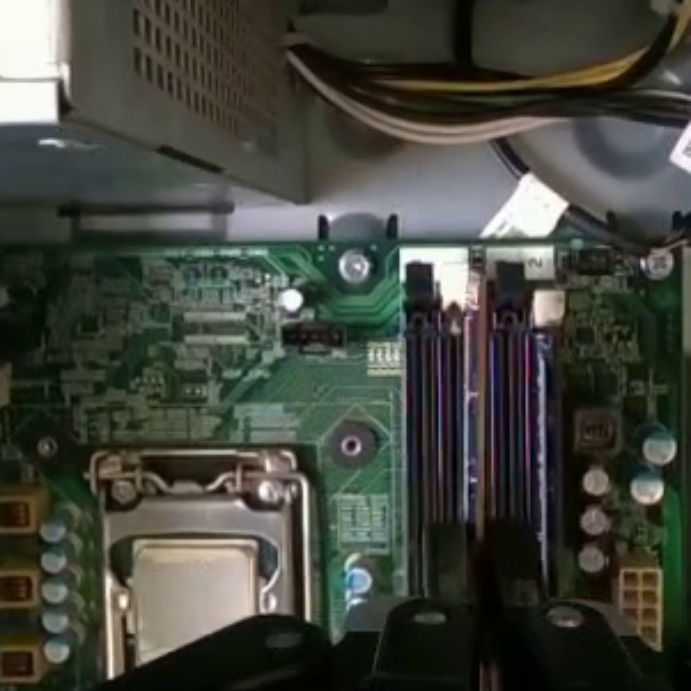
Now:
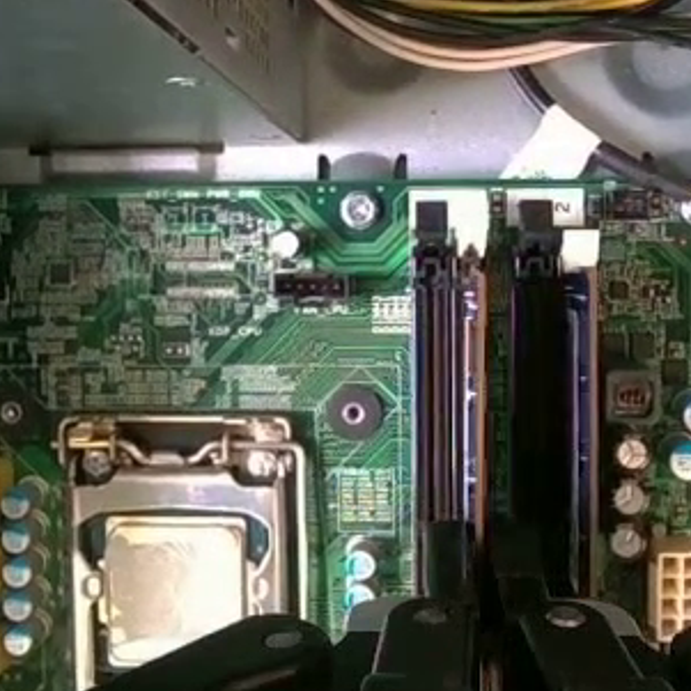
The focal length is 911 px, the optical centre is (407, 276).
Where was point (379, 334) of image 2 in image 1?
[374, 375]
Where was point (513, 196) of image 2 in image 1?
[491, 254]
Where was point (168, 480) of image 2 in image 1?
[188, 507]
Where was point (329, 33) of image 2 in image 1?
[328, 107]
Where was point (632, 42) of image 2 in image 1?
[596, 117]
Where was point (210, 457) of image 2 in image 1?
[225, 486]
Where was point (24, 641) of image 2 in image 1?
[61, 650]
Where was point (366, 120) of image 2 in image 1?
[360, 181]
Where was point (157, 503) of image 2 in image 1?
[178, 527]
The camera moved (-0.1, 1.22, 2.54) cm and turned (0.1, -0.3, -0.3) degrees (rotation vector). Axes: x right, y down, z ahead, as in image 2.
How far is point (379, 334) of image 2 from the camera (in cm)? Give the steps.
Match in image 1: (374, 375)
Lens distortion: small
With the camera's turn undone = (374, 375) rotated by (-0.1, 0.3, 0.3) degrees = (378, 376)
Shift in y = 376 − 334 = 42 px
Pixels from centre = 376 − 276 = 100 px
Depth = (focal length × move down − pixels from centre × move ahead) / shift = (911 × 1.22 − 100 × 2.54) / 42 = (1111.42 − 254) / 42 = 857.42 / 42 = 20.4 cm
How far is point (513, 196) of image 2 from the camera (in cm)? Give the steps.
Match in image 1: (491, 254)
Lens distortion: small
With the camera's turn undone = (491, 254) rotated by (-0.1, 0.3, 0.3) degrees = (496, 256)
Shift in y = 256 − 196 = 60 px
Pixels from centre = 256 − 276 = -20 px
Depth = (focal length × move down − pixels from centre × move ahead) / shift = (911 × 1.22 − (-20) × 2.54) / 60 = (1111.42 − (-50.8)) / 60 = 1162.22 / 60 = 19.4 cm
